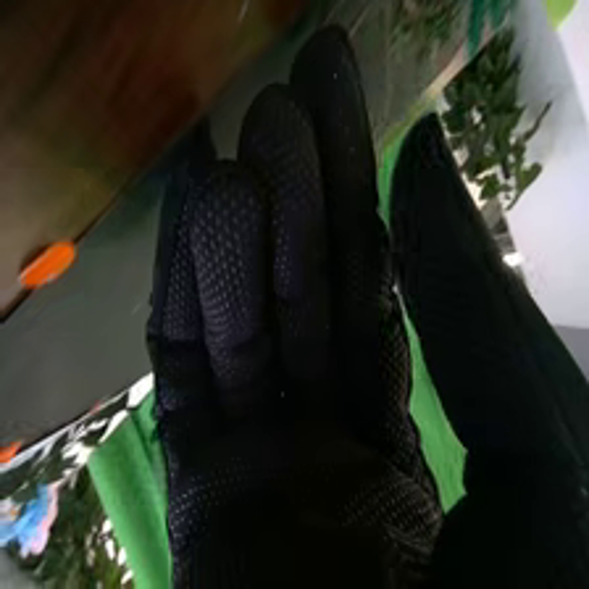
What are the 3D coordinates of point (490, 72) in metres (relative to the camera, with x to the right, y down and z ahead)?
(1.767, -1.135, 2.695)

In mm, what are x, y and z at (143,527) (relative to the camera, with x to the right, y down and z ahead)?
(-737, 631, 1410)

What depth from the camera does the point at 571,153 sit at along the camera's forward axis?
2646mm

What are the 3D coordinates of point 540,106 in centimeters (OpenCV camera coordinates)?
(215.6, -93.0, 261.2)

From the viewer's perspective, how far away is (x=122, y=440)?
140.3 cm

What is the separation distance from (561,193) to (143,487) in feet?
12.15

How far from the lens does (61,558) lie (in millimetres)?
2480

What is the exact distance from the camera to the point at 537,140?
2.74 meters

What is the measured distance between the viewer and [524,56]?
8.270ft

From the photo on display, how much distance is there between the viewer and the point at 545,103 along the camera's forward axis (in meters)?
2.58

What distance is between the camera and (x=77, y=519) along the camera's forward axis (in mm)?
2566

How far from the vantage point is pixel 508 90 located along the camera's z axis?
268.7 centimetres

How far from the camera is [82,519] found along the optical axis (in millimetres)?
2596
